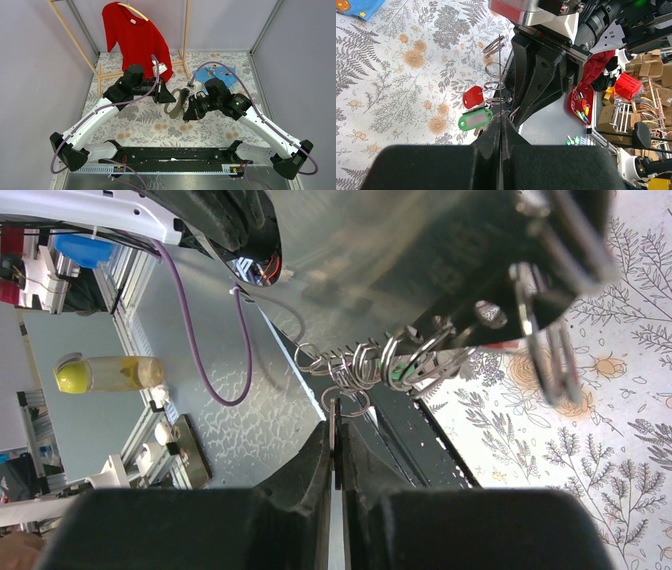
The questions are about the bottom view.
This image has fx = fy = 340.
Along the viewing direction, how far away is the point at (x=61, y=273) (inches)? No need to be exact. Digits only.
43
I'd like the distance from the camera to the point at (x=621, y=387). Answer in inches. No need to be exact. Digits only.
11
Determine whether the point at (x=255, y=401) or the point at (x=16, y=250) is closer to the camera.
point at (x=255, y=401)
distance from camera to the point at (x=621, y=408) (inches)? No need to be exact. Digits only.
11
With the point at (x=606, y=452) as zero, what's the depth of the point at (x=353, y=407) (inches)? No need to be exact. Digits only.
6
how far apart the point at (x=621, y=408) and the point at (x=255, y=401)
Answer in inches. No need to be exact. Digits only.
18
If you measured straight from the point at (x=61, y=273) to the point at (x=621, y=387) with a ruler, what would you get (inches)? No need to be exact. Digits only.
56
